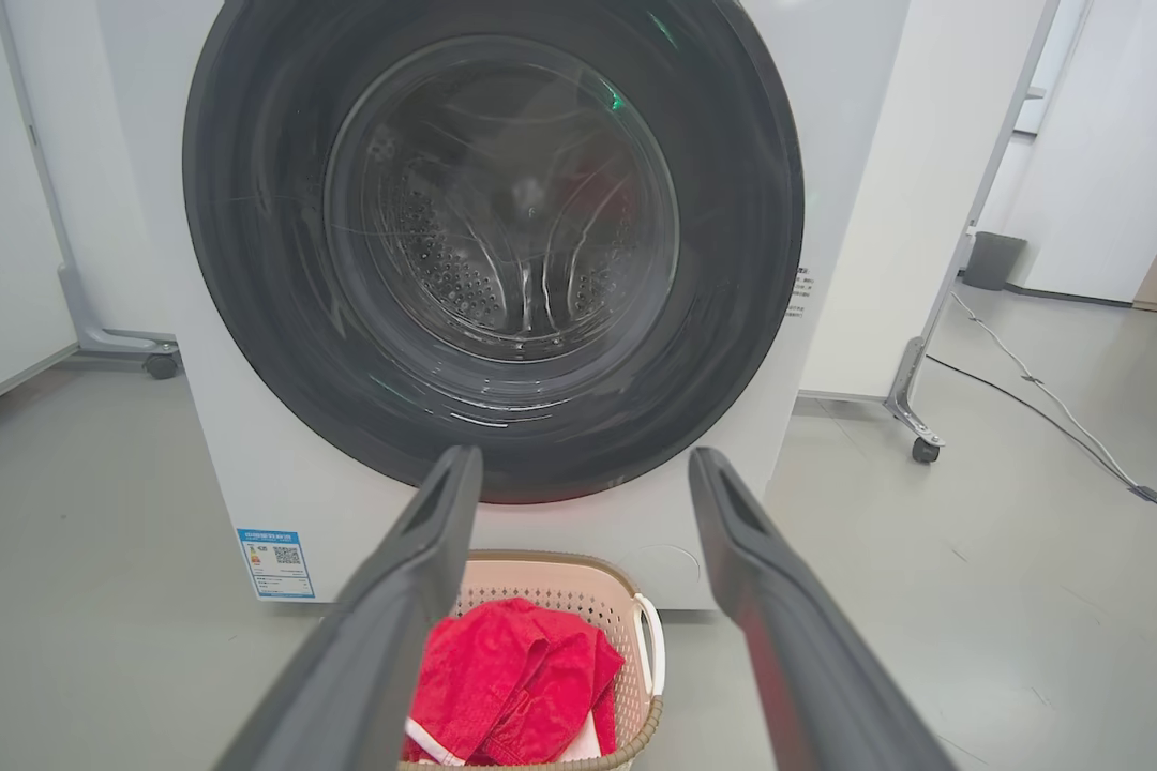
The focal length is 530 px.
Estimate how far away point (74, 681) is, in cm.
50.6
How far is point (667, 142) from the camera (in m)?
0.390
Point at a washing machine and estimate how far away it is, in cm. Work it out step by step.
Pixel: (495, 199)
Endpoints: (170, 304), (819, 304)
Size in the image = 819 - 170 = 649 px
Real size ~ 55.9 cm
Distance from the camera = focal length * real size / size in the image = 530 * 55.9 / 649 = 45.7 cm
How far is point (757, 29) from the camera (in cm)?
34.4
